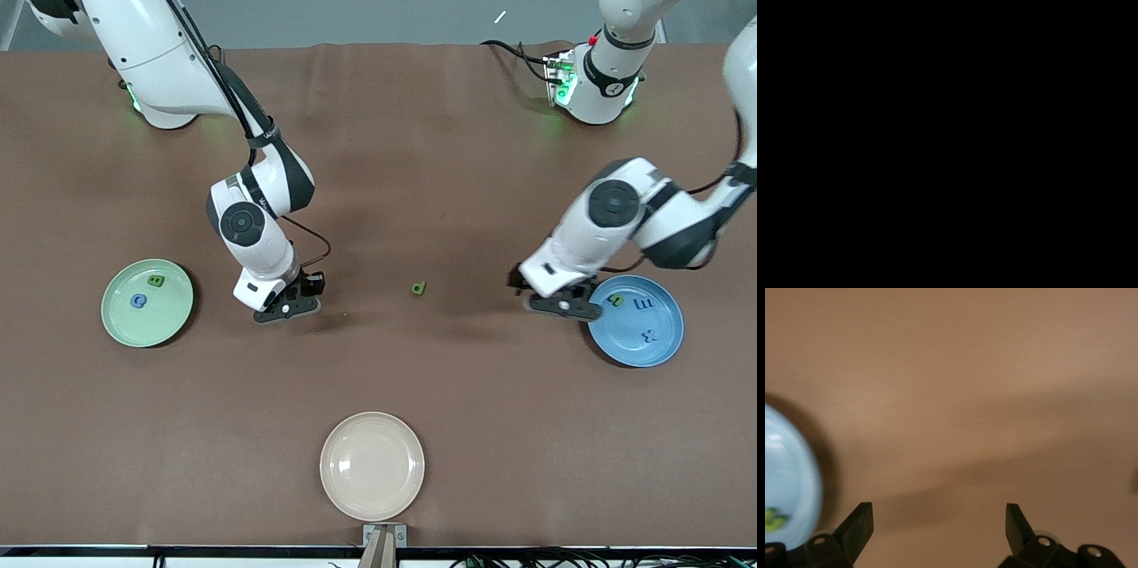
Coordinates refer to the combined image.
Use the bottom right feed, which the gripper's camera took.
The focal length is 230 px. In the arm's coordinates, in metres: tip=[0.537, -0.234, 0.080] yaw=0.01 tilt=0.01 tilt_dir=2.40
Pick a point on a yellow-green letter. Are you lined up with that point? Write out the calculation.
Yellow-green letter: at (774, 520)
Going straight down, the gripper lands at: (944, 480)
Gap right in the picture ≈ -0.190 m
Gap up in the picture ≈ -0.040 m
Picture right, in the arm's axes = (cos(yaw), sin(yaw)) = (cos(0.01), sin(0.01)) = (1.000, 0.010)
Picture up, in the arm's axes = (-sin(yaw), cos(yaw)) = (-0.010, 1.000)
Move = gap right × picture right + gap up × picture up = -0.190 × (1.000, 0.010) + (-0.040) × (-0.010, 1.000) = (-0.190, -0.042) m
Goal = tip + move = (0.537, -0.234) + (-0.190, -0.042) = (0.347, -0.276) m
Length of the move = √((-0.190)² + (-0.042)²) = 0.195 m
Lined up (within 0.02 m)? 0.195 ≥ 0.02, so no
